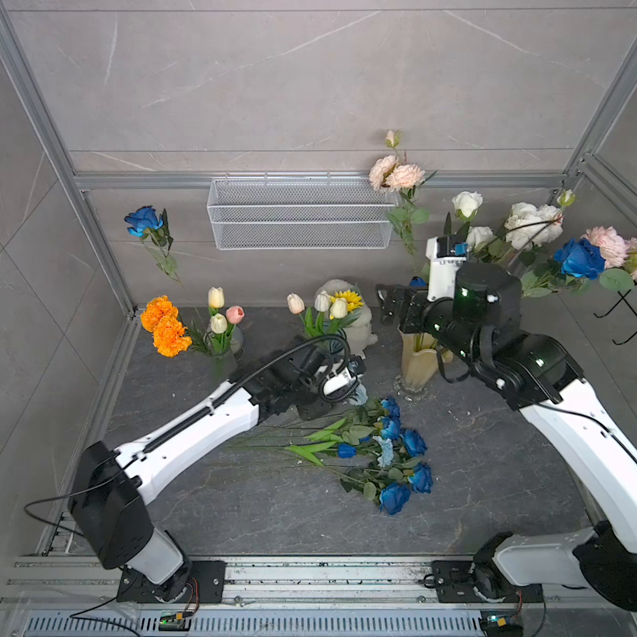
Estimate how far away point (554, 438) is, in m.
0.44
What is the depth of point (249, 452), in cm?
92.6
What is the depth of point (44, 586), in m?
0.76
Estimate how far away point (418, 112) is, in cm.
83.1
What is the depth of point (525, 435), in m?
0.95
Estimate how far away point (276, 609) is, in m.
0.73
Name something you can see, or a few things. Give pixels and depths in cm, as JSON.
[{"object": "blue rose low", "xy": [421, 479], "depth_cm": 83.6}, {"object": "peach carnation top", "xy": [385, 172], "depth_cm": 82.2}, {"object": "blue rose right vase outer", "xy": [578, 257], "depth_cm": 61.0}]
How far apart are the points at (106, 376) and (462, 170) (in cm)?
109.5
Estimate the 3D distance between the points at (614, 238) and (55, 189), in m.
1.14
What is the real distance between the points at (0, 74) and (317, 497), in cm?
105.7
